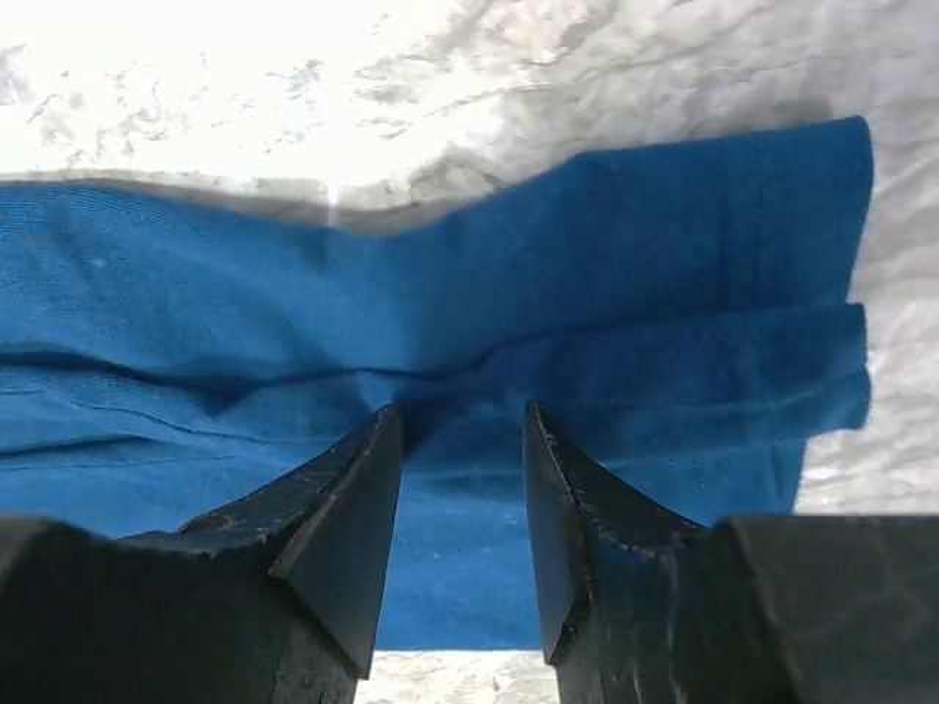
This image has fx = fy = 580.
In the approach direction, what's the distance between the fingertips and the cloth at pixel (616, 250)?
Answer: 0.8 in ahead.
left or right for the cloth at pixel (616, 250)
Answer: My answer: right.
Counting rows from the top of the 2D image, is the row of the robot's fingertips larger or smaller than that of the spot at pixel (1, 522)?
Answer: The row number is smaller for the robot's fingertips.
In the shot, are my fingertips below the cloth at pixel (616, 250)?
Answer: Yes.
